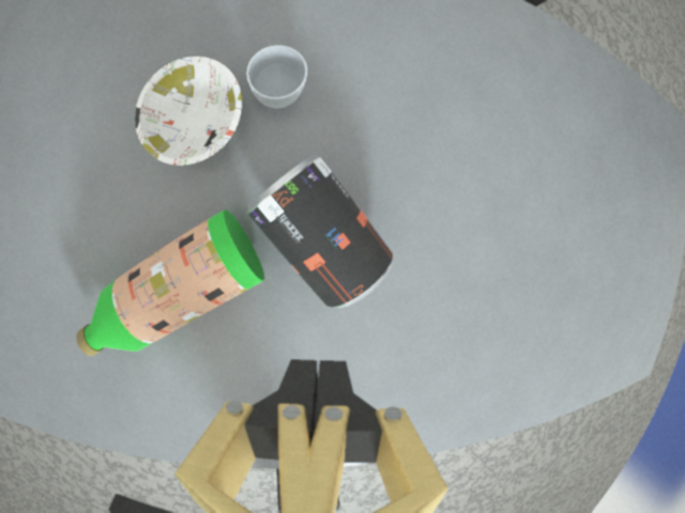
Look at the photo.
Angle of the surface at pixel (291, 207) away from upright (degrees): 81
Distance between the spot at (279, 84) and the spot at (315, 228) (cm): 14.5
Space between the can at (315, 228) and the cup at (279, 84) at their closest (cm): 5.3
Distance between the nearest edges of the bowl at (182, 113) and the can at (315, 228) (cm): 5.2
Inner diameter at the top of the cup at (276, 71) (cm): 4.7
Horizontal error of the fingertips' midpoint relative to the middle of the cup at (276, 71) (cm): 16.2
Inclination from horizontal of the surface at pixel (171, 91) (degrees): 52
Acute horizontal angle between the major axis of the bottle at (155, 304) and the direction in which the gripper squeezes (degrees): 28
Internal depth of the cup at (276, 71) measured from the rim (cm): 3.4
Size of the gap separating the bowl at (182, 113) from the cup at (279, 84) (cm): 0.8
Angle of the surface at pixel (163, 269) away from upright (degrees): 57
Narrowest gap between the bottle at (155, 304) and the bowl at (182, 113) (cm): 4.5
